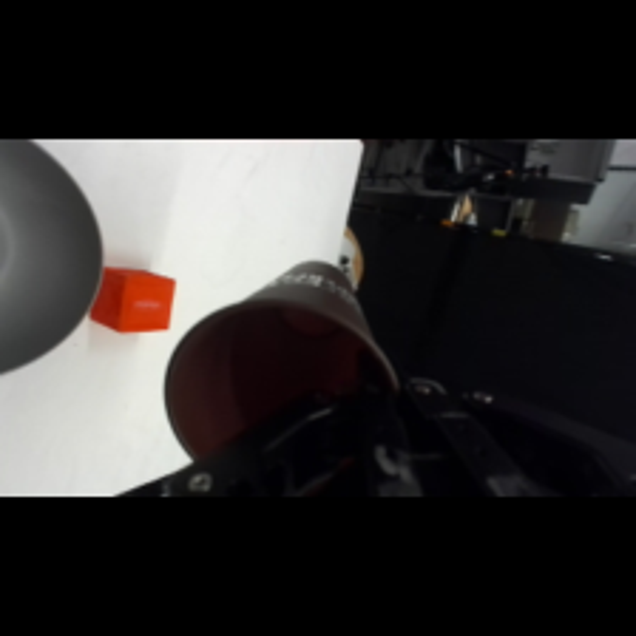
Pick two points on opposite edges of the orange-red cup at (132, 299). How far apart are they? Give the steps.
Actual span ≈ 6.1 cm
Opposite edges: (128, 334), (137, 272)
Apparent span = √((137 - 128)² + (334 - 272)²) = 63 px
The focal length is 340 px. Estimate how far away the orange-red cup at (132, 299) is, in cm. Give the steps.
Distance = focal length · actual span / apparent span = 340 · 6.1 / 63 = 32.9 cm
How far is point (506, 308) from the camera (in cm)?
114.0
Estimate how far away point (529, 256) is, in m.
1.126
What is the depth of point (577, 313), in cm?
105.0
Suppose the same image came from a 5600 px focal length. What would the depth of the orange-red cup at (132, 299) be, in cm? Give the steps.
Distance = focal length · actual span / apparent span = 5600 · 6.1 / 63 = 542.2 cm
